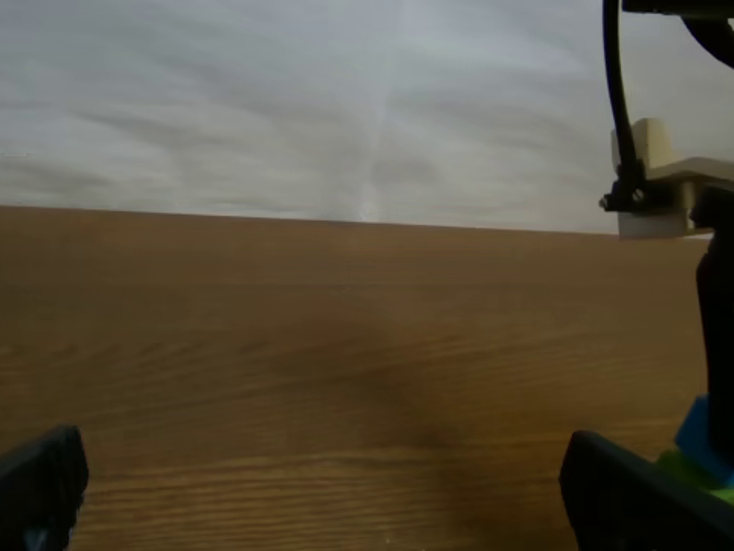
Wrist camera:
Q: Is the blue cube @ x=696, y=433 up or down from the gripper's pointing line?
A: down
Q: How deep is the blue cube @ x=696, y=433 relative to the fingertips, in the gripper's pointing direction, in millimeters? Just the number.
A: 110
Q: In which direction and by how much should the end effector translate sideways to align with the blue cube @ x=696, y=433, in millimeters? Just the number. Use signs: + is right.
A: +167
